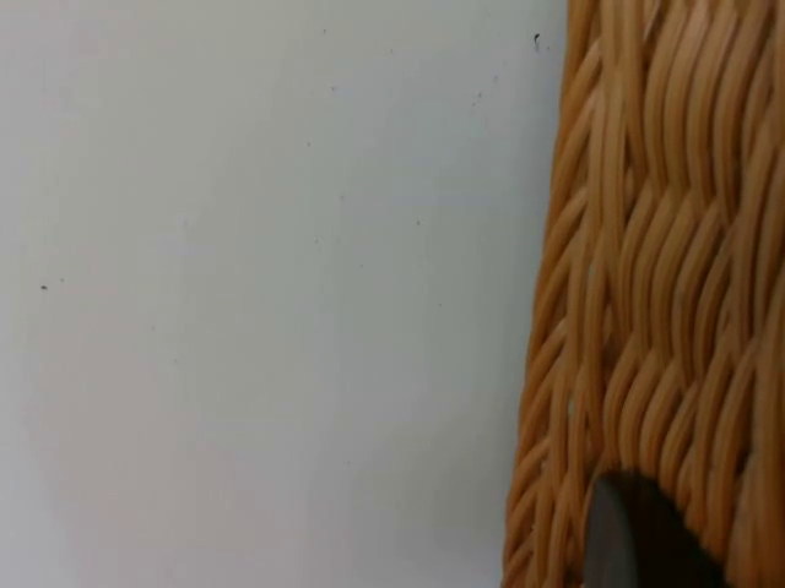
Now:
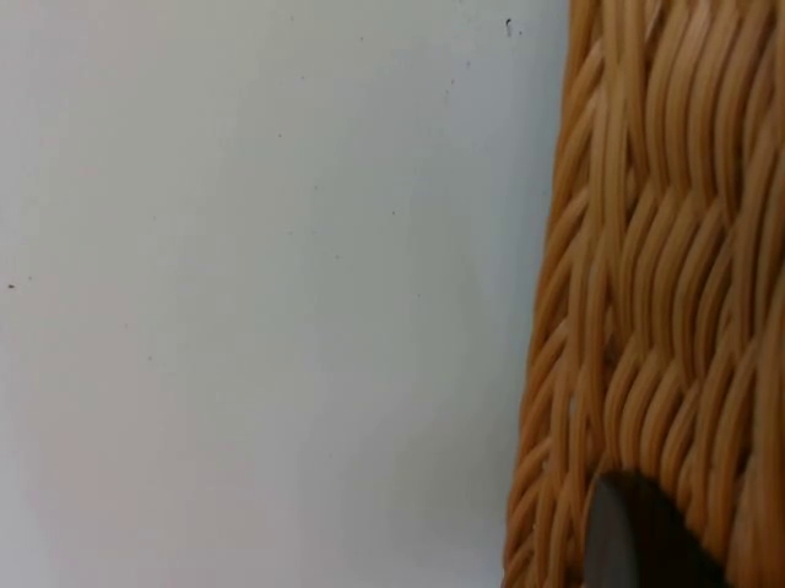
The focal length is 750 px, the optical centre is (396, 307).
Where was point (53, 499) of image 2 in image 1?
[52, 492]
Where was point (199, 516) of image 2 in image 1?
[197, 510]
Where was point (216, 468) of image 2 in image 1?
[215, 463]
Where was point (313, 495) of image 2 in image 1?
[311, 491]
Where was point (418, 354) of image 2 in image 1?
[417, 351]
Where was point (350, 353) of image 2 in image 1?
[349, 349]
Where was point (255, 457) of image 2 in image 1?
[254, 452]
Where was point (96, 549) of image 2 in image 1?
[95, 542]
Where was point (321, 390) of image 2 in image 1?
[320, 386]
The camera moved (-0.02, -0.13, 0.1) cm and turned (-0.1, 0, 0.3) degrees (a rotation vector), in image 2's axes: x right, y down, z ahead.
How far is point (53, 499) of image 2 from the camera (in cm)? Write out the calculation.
In image 1: (52, 492)
Lens distortion: small
Without the rotation = (52, 492) rotated by (0.1, 0, -0.3) degrees = (53, 492)
Parallax in y = 492 - 499 = -7 px, too small to triangulate
Depth: about 20.1 cm
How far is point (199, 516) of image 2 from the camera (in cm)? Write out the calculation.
In image 1: (197, 510)
Lens distortion: small
Without the rotation = (197, 510) rotated by (0.1, 0, -0.3) degrees = (198, 510)
Parallax in y = 510 - 516 = -6 px, too small to triangulate
Depth: about 22.4 cm
